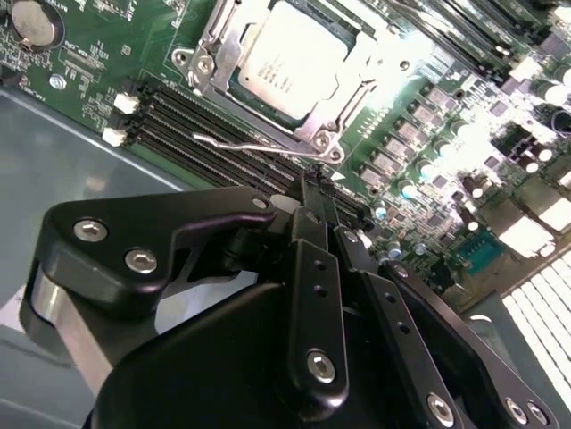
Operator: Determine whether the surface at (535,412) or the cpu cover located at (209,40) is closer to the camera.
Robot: surface at (535,412)
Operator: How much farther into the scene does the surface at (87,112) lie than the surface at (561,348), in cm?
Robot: 3.6
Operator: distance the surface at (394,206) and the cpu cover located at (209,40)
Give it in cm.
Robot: 13.5
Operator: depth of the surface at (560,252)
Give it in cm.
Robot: 17.7
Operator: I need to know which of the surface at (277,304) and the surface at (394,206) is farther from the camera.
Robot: surface at (394,206)
